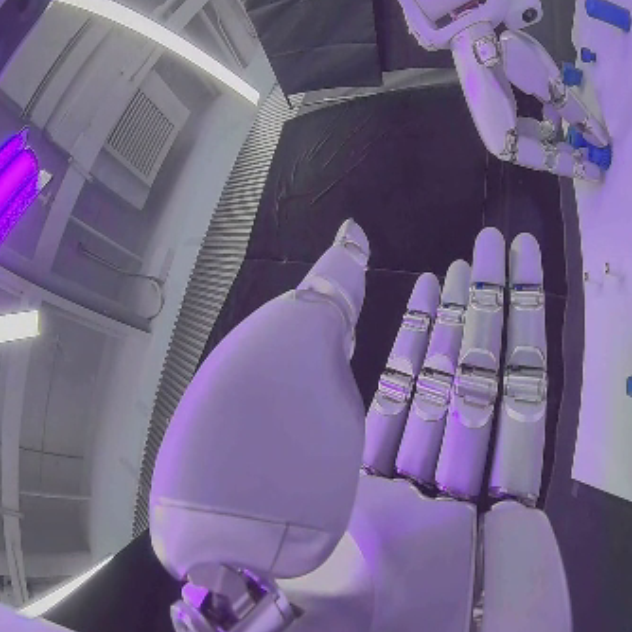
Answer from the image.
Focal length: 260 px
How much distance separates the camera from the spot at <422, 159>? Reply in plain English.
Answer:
Roughly 81.9 cm.
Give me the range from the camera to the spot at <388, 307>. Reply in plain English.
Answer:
It's 74.1 cm away.
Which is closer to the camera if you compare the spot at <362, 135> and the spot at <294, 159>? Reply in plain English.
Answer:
The spot at <362, 135> is nearer.
